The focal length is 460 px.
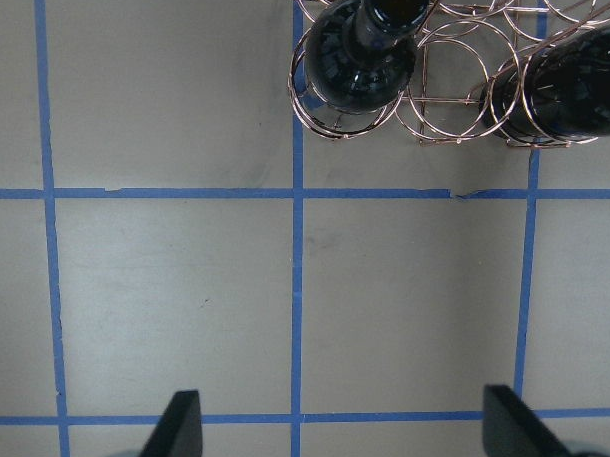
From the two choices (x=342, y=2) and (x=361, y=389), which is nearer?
(x=342, y=2)

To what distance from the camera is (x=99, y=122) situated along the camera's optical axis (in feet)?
1.47

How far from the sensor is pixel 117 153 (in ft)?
1.48

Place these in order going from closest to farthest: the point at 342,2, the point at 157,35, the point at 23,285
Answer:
the point at 342,2 → the point at 157,35 → the point at 23,285

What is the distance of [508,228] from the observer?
47.2cm

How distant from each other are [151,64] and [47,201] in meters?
0.17

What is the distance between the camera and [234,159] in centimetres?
45.5

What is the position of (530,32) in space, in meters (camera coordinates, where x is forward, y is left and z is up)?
(0.446, -0.220, 0.191)

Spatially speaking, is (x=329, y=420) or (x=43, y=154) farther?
(x=329, y=420)

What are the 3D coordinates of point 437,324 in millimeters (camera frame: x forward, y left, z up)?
(484, -139, -101)

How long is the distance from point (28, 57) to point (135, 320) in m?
0.28

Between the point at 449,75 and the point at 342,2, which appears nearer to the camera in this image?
the point at 342,2

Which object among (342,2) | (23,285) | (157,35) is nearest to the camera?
(342,2)

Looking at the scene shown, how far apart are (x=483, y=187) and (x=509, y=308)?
0.13 metres

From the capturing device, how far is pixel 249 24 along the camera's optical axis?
0.44 metres

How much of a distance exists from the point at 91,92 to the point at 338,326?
0.34 meters

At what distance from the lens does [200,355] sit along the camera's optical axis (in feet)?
1.58

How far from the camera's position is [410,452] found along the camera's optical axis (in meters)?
0.50

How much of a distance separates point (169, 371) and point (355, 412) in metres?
0.20

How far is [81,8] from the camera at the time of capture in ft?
1.42

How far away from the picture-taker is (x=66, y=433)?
0.49 metres

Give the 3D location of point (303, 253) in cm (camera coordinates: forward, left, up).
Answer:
(47.0, 0.2, -2.5)

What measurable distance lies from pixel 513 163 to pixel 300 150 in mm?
215
